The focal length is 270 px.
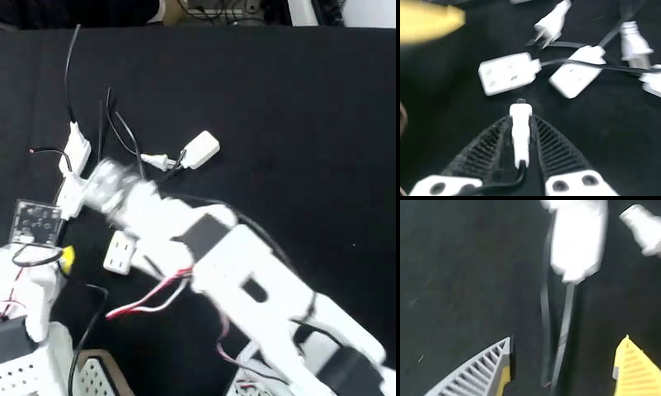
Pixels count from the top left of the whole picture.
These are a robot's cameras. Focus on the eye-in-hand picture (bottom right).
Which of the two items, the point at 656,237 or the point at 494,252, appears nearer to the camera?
the point at 656,237

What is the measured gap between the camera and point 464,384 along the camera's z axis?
0.09m

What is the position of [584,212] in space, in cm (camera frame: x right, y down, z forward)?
(3.6, -5.7, 18.0)

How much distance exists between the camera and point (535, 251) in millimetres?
204

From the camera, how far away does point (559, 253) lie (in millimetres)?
180

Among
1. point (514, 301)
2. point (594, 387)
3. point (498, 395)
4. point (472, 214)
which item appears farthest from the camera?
point (472, 214)

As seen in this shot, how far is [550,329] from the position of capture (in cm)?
18.3

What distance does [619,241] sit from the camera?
185mm

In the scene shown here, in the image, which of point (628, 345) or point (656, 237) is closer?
point (628, 345)

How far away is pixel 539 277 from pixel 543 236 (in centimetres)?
3.4

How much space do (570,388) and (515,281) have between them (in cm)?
8.6

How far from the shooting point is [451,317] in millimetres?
213

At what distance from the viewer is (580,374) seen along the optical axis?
6.67 inches

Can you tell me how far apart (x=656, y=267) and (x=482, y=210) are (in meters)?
0.15

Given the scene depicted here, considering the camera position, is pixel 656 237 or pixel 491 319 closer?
pixel 656 237

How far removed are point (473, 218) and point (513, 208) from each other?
0.04m

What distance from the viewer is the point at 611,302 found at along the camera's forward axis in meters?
0.17

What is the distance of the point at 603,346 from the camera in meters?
0.17

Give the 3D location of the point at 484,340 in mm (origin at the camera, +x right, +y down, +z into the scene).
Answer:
(-34, 31, 198)

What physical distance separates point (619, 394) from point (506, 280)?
0.438ft

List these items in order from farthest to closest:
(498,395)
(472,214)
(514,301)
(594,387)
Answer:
1. (472,214)
2. (514,301)
3. (594,387)
4. (498,395)

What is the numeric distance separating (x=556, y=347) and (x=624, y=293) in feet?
0.19

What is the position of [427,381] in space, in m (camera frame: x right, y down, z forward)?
(-0.078, 0.064, 0.204)
